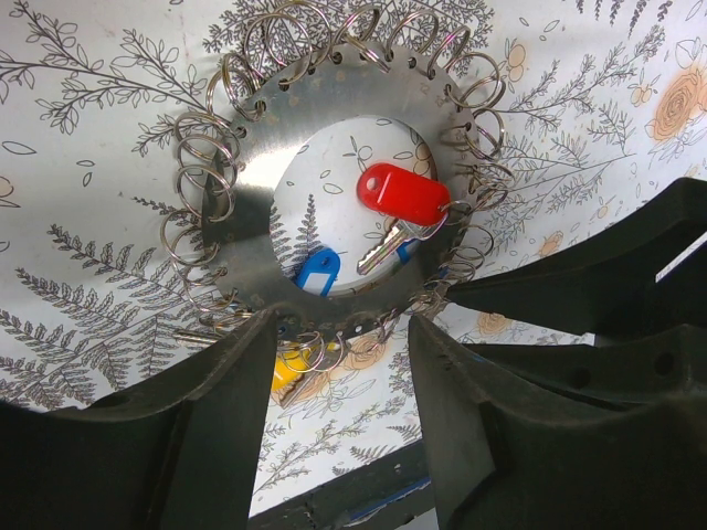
Looking through the back of a transparency of this image, is the red-headed key @ [404, 190] on the right or left of the yellow-headed key @ [289, 370]? left
Between the red-headed key @ [404, 190] and the yellow-headed key @ [289, 370], which has the larger pixel column number, counting from the image's left edge: the yellow-headed key @ [289, 370] or the red-headed key @ [404, 190]? the red-headed key
